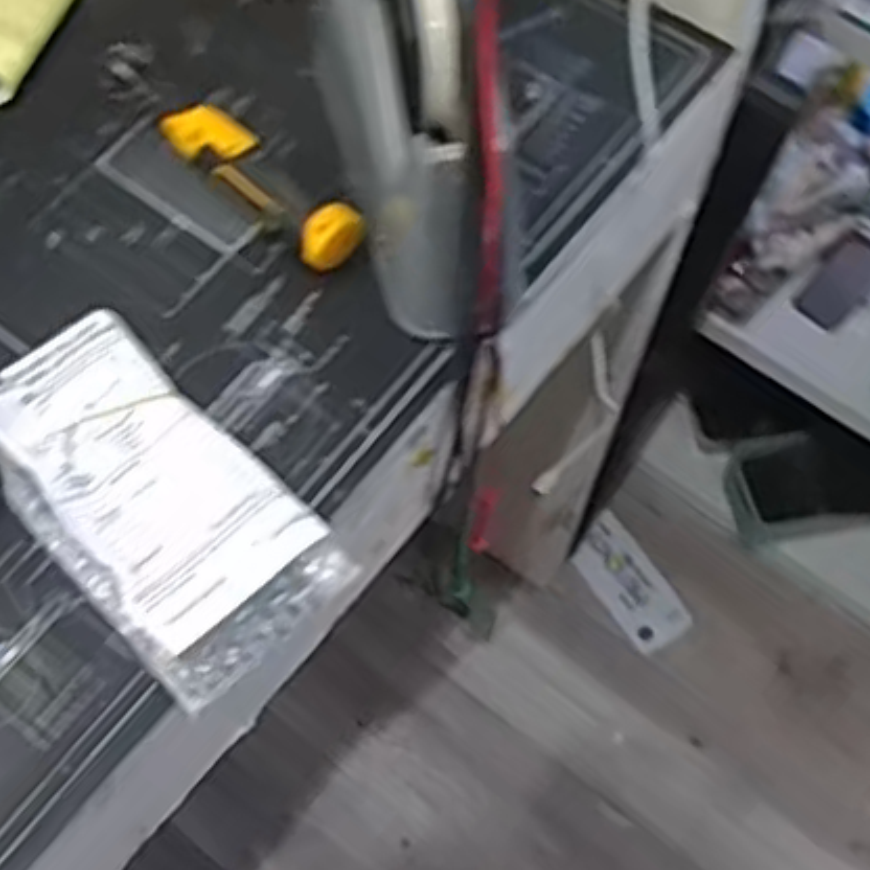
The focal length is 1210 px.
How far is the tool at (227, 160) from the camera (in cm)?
58.5
